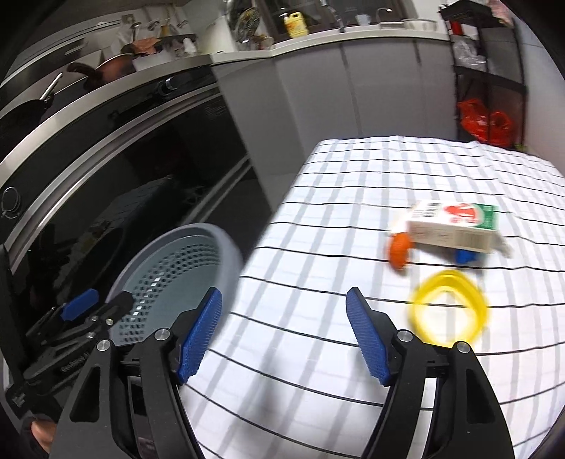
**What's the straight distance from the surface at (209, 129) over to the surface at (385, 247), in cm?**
58.8 centimetres

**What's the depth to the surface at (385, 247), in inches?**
8.7 inches

